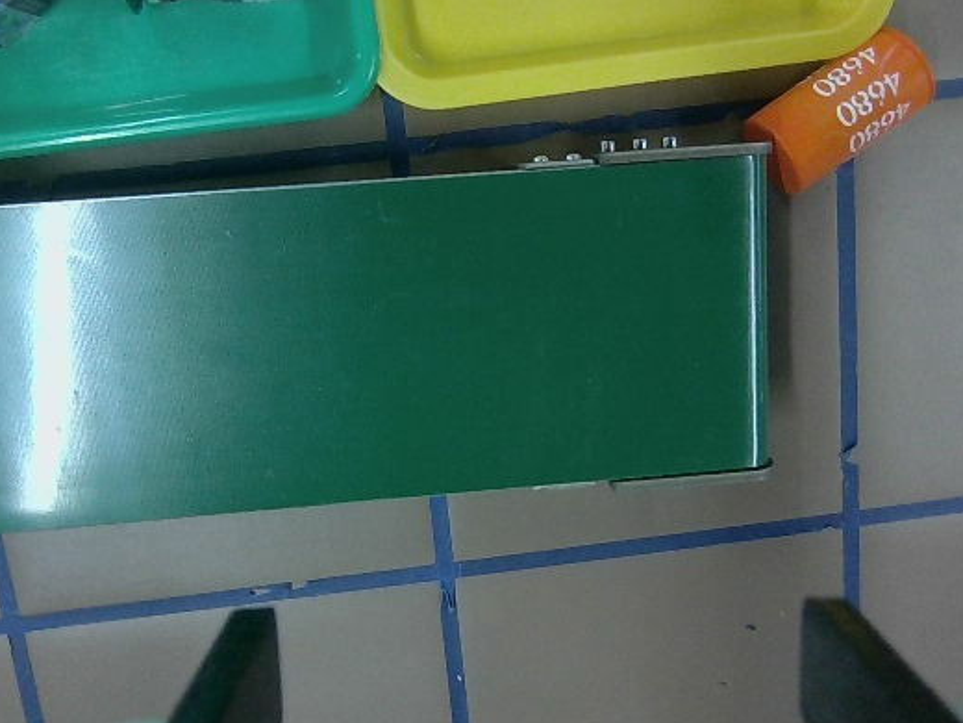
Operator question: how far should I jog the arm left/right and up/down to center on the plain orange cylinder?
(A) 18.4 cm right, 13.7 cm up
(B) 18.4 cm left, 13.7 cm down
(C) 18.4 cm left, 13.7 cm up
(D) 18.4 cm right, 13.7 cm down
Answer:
(A)
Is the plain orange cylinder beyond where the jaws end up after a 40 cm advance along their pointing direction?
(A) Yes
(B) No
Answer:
(B)
